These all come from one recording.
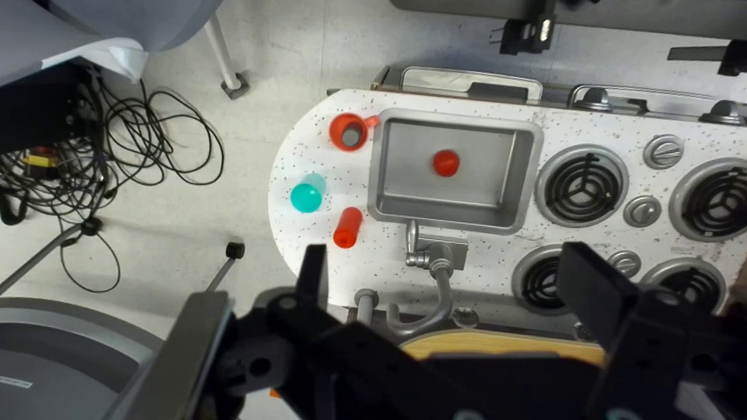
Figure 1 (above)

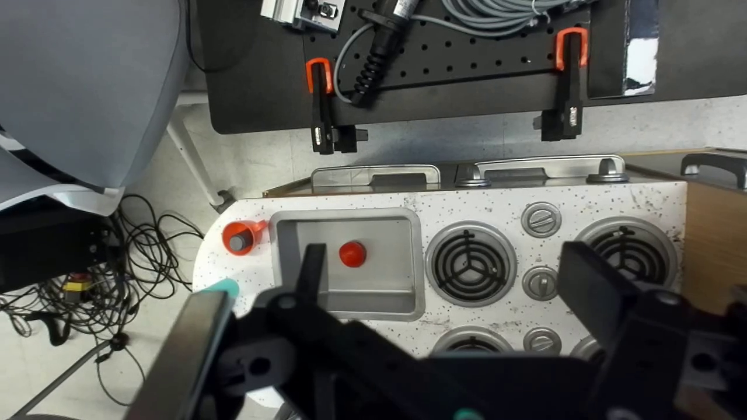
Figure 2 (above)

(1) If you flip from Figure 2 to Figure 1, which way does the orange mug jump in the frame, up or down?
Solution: up
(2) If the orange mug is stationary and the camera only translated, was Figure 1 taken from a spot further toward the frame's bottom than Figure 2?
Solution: yes
